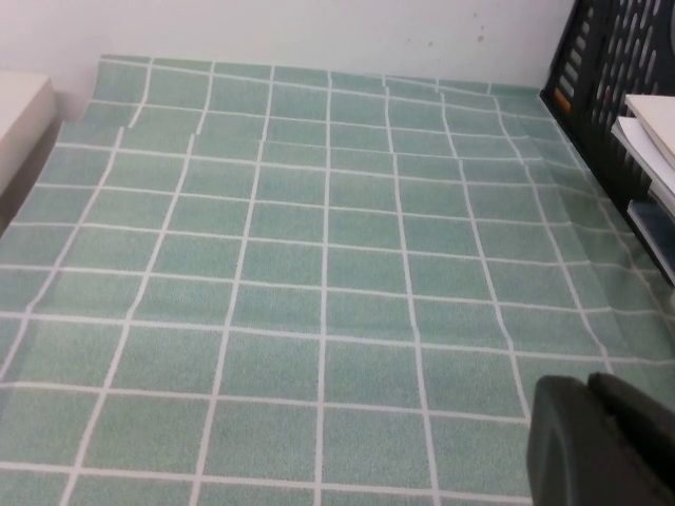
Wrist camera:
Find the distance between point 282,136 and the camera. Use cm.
47.9cm
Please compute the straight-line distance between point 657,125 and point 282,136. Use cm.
26.0cm
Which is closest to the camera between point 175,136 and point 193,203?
Point 193,203
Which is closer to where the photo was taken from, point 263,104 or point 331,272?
Point 331,272
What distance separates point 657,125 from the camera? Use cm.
30.8cm
